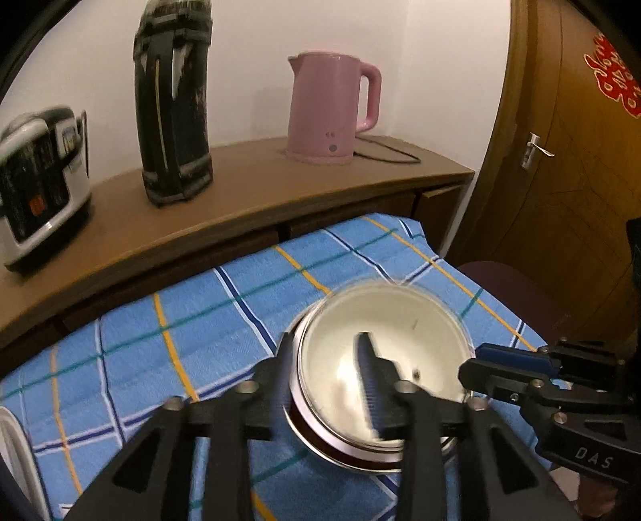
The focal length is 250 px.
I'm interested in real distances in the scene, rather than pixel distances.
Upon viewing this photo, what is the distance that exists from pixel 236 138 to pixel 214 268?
471 mm

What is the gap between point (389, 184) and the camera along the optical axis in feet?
1.384

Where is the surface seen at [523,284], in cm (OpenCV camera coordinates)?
(57.9, 2.4, 54.0)

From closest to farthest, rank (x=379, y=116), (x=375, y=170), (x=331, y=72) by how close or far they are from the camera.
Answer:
(x=331, y=72) < (x=375, y=170) < (x=379, y=116)

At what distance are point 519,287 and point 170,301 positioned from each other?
77.5 cm

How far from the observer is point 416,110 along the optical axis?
0.726 m

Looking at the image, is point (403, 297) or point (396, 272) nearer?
point (403, 297)

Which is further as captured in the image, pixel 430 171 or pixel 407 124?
pixel 407 124

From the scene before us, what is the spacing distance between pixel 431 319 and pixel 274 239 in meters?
0.241

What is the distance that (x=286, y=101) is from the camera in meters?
0.566

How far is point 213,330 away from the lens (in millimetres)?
203

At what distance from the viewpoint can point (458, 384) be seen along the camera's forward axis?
124 millimetres

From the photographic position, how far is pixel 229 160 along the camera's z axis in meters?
0.432

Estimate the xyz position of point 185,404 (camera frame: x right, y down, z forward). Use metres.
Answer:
(-0.047, 0.044, 0.066)

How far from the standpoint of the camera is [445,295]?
0.273 meters

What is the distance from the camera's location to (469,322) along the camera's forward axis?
0.245 m

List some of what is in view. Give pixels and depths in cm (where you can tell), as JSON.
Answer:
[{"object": "red-rimmed dish", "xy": [321, 437], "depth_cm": 9.9}, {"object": "wooden door", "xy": [561, 160]}, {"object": "white enamel bowl", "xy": [385, 333], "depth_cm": 16.2}, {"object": "blue checked cloth", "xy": [192, 321], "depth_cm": 20.7}]

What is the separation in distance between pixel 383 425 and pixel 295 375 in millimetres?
58
